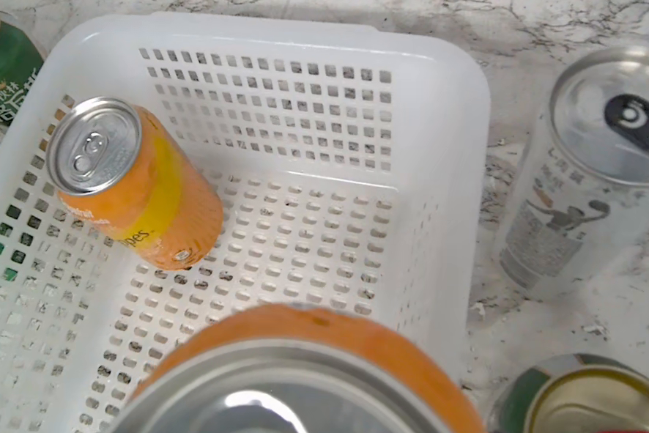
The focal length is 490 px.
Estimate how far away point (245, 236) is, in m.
0.342
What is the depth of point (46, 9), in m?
0.492
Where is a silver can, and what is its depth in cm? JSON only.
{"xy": [627, 133], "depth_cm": 17.2}
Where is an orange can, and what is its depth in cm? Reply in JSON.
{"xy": [124, 176], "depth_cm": 24.0}
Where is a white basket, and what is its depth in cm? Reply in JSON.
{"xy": [329, 124], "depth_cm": 30.8}
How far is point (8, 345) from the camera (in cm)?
28.2
